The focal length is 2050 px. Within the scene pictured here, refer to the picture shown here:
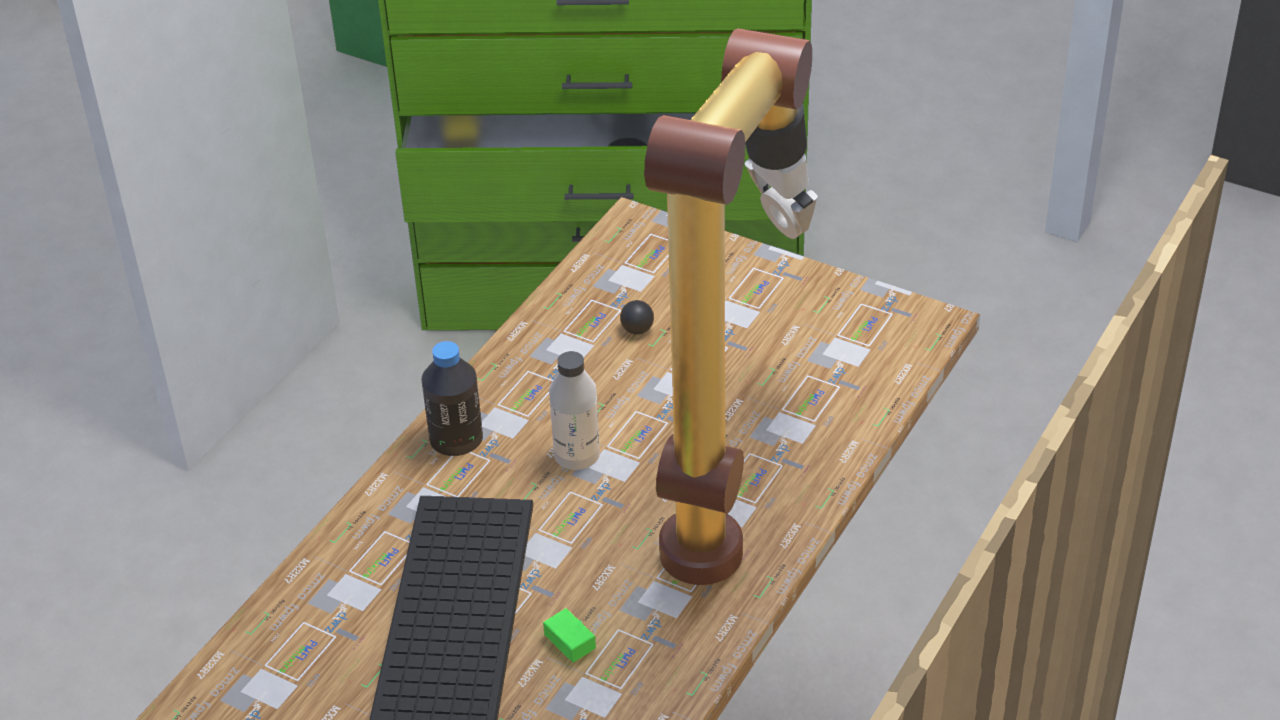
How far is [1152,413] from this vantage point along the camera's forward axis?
2345mm

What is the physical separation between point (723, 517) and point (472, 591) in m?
0.283

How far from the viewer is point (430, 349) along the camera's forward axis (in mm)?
3959

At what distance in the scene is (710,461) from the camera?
2.135 m

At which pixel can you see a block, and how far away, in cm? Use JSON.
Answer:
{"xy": [569, 635], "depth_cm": 215.8}

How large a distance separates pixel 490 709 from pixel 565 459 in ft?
1.209

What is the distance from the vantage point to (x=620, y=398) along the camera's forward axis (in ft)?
8.081

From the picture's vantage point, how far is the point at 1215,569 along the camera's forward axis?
3.480 m

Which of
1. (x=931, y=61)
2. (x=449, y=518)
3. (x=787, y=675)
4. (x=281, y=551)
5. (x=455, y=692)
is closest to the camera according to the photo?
(x=455, y=692)

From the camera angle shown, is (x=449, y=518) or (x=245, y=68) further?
(x=245, y=68)

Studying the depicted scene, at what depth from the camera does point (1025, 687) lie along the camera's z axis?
218.0 cm

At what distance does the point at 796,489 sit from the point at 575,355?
0.975ft

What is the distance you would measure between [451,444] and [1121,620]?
3.006ft

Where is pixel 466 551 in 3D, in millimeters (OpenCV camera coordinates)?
(-192, 212, 2260)

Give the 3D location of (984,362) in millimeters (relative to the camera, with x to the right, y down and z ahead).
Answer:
(654, 5, 3886)

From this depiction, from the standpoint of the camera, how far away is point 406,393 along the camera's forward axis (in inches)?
152.25

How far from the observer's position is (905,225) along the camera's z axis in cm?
420.5
